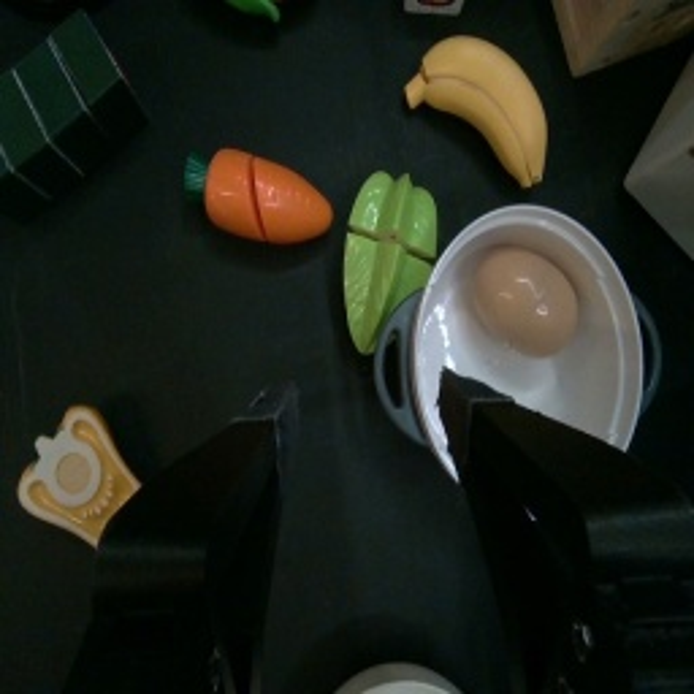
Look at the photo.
Query: Of point (616, 494) and point (71, 351), which sits deeper in the scene?
Result: That's point (71, 351).
Query: How far from the camera would you say the white bowl seen at (557, 340) is in centimeters? Round it.
Result: The white bowl seen at (557, 340) sits about 23 cm away.
Query: From where this photo was taken, how far away is point (174, 595) in centimeters? Round it.
Result: Its depth is about 7 cm.
Query: How far off is point (85, 356) from whoever took this picture in centimeters? Round it.
Result: 25 cm from the camera.
Query: How far away from the viewer does point (641, 454) sit in centimeters? Round it.
Result: The camera is 26 cm from point (641, 454).
Query: What is the depth value of point (172, 407) in centimeters? Round it.
Result: Depth: 25 cm.
Query: Estimate the true distance between the white bowl seen at (557, 340) and point (85, 356). Measure in centimeters. Round it.
Result: Close to 27 cm.
Query: distance camera point (172, 421)
Measure in centimeters. Round it.
Result: I'd estimate 25 cm.
